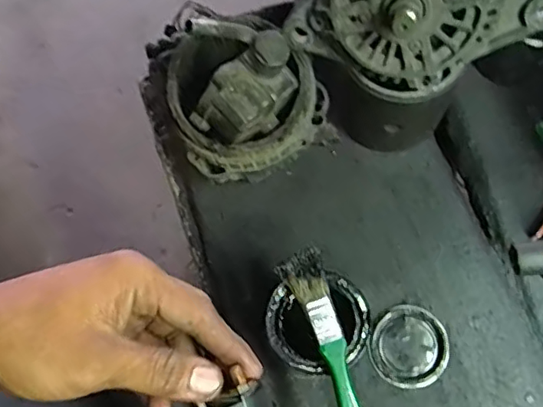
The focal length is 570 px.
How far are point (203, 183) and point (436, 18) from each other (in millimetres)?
297

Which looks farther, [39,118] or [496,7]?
[39,118]

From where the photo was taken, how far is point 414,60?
0.443 m

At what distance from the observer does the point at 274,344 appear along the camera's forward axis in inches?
17.70

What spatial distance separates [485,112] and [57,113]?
1.309m

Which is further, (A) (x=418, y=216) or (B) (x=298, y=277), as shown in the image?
(A) (x=418, y=216)

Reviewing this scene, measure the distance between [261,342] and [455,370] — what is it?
189 mm

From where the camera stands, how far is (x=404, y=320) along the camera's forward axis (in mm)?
547

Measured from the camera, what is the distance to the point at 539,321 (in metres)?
0.541

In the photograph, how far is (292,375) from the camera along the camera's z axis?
1.787 ft

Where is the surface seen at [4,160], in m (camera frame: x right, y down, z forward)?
(-0.708, -0.113, 1.566)

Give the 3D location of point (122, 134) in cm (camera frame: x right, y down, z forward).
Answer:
(-44.4, -20.4, 174.3)

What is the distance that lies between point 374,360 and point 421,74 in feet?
0.884

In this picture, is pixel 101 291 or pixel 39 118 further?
pixel 39 118

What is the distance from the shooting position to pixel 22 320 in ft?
0.886

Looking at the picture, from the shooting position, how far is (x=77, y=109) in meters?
1.638

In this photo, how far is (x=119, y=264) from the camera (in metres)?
0.299

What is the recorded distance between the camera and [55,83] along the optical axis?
158.2cm

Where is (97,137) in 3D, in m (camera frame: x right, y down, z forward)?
(-0.507, -0.191, 1.712)

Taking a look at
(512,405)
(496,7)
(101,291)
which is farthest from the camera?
(512,405)

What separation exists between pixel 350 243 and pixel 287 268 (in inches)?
6.10

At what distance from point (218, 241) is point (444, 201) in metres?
0.238

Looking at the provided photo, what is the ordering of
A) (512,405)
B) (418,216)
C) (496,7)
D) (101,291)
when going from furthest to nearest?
(418,216), (512,405), (496,7), (101,291)
